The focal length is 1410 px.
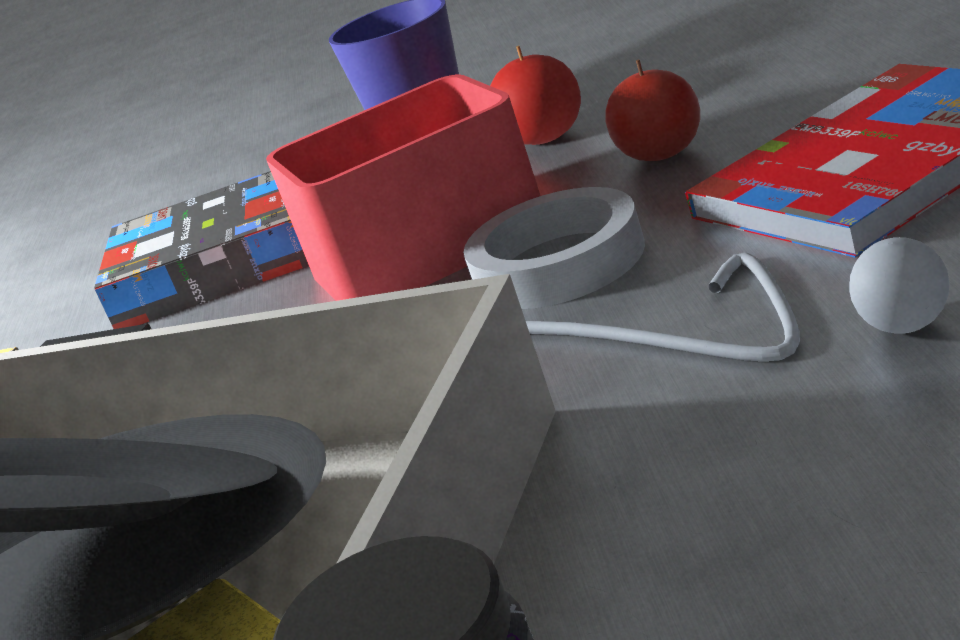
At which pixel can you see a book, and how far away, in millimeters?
(847, 166), 763 millimeters

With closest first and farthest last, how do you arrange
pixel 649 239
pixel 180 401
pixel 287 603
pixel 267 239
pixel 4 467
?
1. pixel 287 603
2. pixel 4 467
3. pixel 180 401
4. pixel 649 239
5. pixel 267 239

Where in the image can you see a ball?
[899, 285]

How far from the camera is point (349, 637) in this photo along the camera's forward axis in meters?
0.390

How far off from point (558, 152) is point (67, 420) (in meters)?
0.393

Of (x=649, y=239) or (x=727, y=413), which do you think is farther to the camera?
(x=649, y=239)

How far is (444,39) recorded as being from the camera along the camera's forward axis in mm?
1003

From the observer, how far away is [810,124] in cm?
83.0

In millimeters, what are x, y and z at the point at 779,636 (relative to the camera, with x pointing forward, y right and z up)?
(485, 103, -109)

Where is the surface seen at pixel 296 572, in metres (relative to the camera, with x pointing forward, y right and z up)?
(0.607, -0.079, -0.109)

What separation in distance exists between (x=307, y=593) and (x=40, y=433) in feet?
1.276

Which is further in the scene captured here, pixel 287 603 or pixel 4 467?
pixel 4 467

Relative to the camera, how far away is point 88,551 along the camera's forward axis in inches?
24.17

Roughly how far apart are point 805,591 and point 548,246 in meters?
0.371

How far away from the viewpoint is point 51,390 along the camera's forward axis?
738 millimetres

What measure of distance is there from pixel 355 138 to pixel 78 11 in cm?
142.7

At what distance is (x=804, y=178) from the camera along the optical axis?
76.6cm

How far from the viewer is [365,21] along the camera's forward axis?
1051 mm

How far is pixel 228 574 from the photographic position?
0.623m
